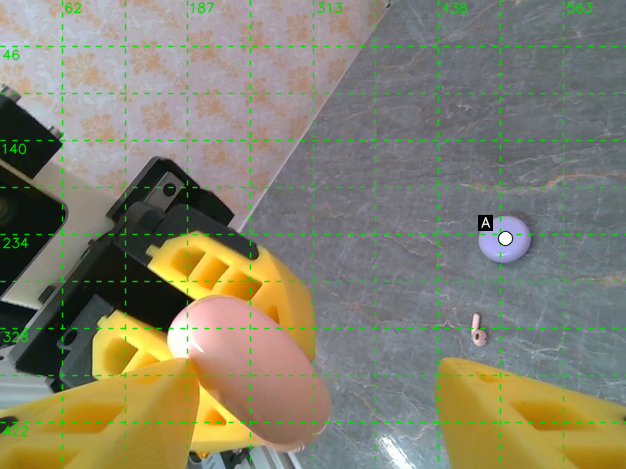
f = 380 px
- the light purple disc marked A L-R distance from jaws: 7.4 inches right.
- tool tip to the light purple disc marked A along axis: 10.7 inches.
